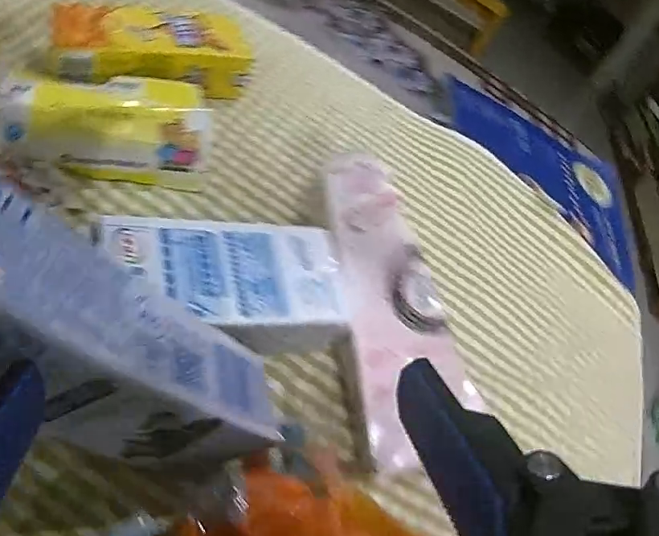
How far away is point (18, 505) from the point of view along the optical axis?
14.2 centimetres

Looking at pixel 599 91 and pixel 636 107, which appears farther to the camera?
pixel 599 91

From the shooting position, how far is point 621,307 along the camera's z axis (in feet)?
1.338

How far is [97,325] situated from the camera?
112 mm

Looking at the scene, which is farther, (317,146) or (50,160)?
(317,146)

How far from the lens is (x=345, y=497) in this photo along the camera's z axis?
156 mm

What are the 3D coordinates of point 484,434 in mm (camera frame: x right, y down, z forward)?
(31, 32, 90)

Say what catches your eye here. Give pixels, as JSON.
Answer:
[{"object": "grey-blue box", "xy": [63, 290]}]

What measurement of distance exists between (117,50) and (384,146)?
20.4 cm

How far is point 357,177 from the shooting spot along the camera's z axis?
0.242 meters

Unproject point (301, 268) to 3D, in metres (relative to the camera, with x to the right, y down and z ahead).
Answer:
(-0.012, 0.000, 0.217)

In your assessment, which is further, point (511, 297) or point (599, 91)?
point (599, 91)

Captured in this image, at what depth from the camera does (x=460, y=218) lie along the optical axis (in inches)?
14.10

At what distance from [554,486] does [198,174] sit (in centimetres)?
22.9

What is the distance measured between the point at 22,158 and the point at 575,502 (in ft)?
0.841

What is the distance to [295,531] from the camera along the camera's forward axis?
0.448 feet

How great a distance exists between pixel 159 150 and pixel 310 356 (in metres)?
0.129

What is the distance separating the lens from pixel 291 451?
169mm
